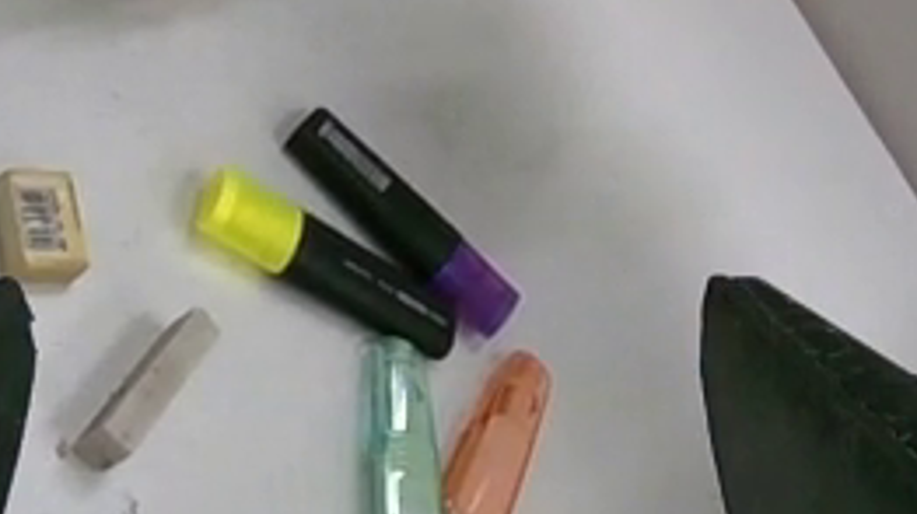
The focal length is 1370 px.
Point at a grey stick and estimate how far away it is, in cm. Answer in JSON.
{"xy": [145, 386], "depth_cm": 39.3}
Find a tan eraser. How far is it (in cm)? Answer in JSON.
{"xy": [36, 222], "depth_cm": 40.4}
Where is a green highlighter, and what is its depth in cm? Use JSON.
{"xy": [400, 463], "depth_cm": 44.7}
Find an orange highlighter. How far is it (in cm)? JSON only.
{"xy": [495, 452], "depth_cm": 47.5}
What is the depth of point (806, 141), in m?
0.75
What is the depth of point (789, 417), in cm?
11.4
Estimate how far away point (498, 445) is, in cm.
47.7
